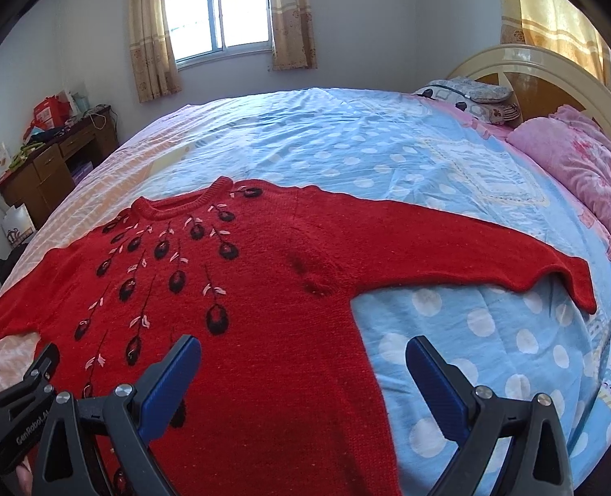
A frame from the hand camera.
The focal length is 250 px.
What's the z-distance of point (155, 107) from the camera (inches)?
67.2 inches

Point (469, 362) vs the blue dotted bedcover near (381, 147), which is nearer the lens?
Point (469, 362)

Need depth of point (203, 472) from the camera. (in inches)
3.9 inches

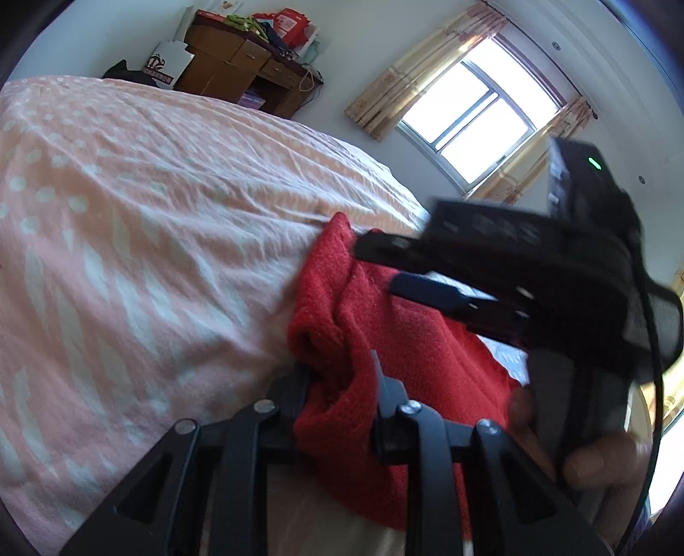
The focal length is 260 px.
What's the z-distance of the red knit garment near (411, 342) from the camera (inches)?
6.1 inches

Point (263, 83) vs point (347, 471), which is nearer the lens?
Point (347, 471)

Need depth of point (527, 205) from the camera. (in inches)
66.6 inches

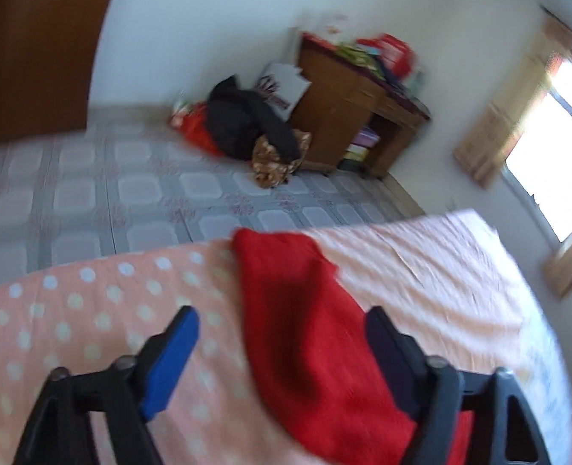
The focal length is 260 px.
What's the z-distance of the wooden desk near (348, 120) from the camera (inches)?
56.6 inches

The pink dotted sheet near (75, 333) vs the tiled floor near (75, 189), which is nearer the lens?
The pink dotted sheet

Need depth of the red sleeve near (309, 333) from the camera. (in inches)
5.9 inches

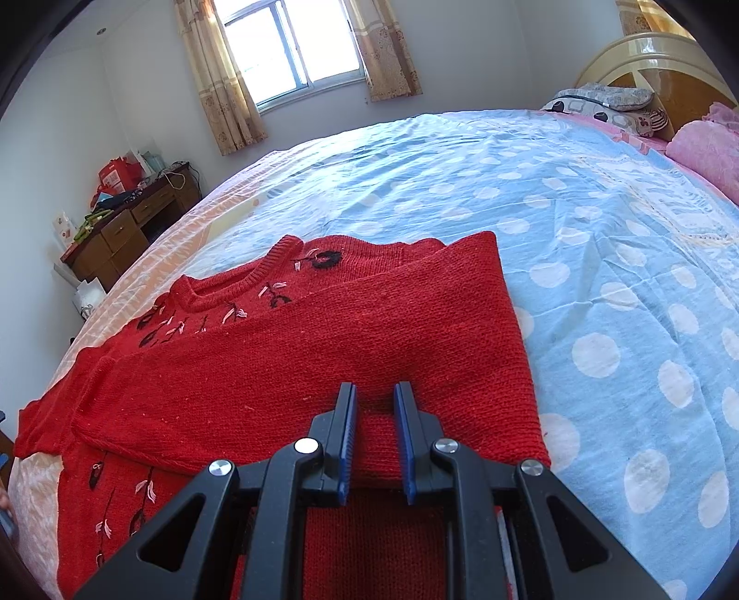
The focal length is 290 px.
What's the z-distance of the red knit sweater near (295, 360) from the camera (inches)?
5.8 inches

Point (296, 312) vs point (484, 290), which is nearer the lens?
Point (484, 290)

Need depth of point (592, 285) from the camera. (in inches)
5.8 inches

